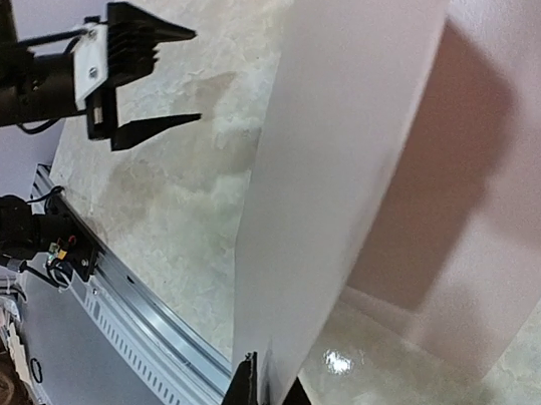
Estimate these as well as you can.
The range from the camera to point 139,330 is 40.2 cm.
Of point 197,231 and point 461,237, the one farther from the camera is point 197,231.
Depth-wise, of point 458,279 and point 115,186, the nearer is point 458,279.
